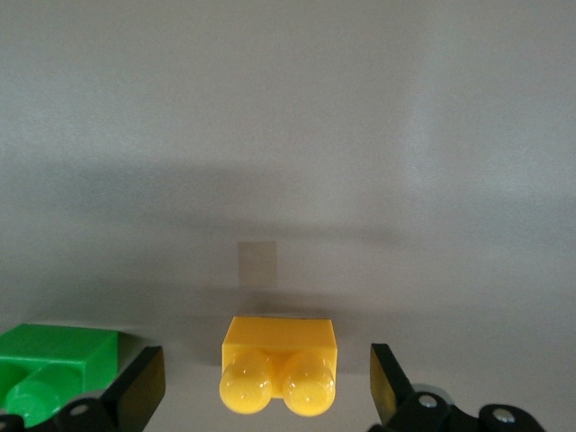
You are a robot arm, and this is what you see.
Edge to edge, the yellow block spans 6.1cm.
